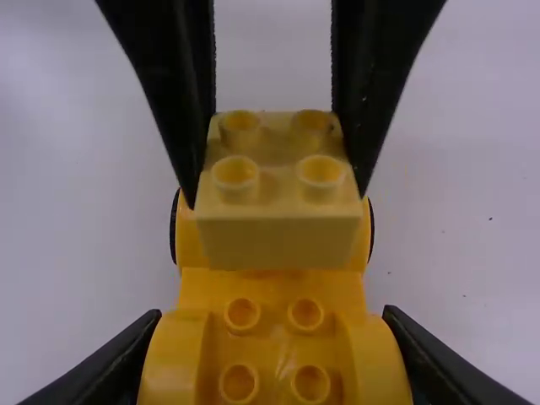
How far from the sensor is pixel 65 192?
0.512 feet

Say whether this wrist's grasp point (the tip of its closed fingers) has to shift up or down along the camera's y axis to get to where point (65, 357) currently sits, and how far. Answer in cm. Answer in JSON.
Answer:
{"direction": "down", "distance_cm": 2.0}

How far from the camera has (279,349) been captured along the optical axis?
8.7 cm

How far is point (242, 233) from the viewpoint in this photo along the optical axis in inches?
2.95

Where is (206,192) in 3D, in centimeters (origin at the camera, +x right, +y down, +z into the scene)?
(-1.4, -0.3, 7.3)

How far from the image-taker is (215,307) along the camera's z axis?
9.3 centimetres

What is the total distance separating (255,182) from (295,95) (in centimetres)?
13.1

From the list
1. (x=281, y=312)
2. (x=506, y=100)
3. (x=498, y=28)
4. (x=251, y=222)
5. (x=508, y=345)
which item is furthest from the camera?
(x=498, y=28)

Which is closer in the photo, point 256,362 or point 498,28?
point 256,362

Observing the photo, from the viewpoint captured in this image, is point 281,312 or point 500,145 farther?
point 500,145

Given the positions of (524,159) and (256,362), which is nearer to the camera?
(256,362)

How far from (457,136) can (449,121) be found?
0.01 m

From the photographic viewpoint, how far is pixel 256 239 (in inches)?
3.02

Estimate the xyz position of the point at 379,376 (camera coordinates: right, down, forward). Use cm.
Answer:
(2.3, 3.7, 7.1)

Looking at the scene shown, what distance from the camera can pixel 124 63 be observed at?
0.691 ft

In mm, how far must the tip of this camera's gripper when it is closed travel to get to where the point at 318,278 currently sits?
20

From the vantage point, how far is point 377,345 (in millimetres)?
76

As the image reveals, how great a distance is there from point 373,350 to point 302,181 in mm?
42

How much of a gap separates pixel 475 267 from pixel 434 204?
1.26 inches

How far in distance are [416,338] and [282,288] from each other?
38 millimetres

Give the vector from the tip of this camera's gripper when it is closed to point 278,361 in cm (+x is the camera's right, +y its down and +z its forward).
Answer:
(0.1, 0.5, -1.0)

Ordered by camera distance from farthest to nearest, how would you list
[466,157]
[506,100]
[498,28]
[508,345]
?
[498,28], [506,100], [466,157], [508,345]

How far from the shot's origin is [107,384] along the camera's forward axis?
64 millimetres

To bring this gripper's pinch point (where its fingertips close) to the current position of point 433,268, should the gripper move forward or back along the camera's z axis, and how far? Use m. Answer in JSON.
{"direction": "forward", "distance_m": 0.040}

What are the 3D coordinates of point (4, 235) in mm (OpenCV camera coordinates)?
(-116, 13, 143)

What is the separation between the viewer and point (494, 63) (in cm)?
21.3

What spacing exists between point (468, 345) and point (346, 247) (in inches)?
3.06
